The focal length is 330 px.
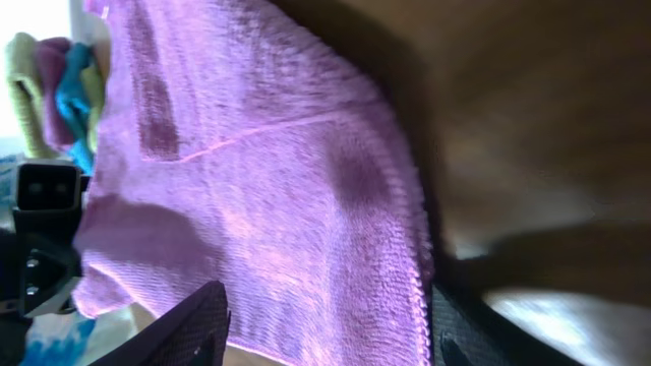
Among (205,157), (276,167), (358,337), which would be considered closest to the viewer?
(358,337)

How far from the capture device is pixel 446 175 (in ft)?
0.277

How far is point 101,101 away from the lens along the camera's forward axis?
1.463 ft

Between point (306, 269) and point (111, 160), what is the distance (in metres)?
0.211

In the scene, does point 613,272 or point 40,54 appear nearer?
point 613,272

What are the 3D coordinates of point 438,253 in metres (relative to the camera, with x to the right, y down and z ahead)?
(0.032, 0.020, 0.092)

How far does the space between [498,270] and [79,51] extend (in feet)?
1.896

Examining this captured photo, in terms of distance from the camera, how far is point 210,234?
19.3 centimetres

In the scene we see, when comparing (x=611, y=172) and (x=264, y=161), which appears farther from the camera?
(x=264, y=161)

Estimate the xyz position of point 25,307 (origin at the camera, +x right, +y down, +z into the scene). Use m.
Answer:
(-0.230, 0.098, 0.253)

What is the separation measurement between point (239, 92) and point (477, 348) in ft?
0.400

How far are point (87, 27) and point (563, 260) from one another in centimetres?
58.2

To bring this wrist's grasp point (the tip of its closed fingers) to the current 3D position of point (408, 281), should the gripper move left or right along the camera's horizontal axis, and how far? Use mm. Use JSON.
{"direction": "right", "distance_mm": 26}

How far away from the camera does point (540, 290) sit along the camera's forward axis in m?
0.072

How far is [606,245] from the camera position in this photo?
6.2 centimetres

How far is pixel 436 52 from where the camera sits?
79mm

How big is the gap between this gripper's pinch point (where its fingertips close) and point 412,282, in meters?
0.027

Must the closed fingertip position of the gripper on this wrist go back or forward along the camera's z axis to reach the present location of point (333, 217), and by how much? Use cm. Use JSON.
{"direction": "forward", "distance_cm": 2.3}

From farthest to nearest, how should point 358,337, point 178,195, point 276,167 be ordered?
point 178,195 > point 276,167 > point 358,337

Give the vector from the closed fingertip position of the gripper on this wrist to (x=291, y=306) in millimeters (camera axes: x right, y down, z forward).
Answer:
(-14, 22, 55)

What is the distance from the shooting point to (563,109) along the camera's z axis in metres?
0.062

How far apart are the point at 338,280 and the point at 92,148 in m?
0.493

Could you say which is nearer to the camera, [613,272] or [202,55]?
[613,272]

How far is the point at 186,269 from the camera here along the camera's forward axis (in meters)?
0.197

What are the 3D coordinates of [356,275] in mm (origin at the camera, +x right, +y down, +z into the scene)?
(12, 32, 113)

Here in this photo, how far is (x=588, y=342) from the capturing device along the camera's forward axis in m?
0.067

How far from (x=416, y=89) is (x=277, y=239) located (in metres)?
0.094
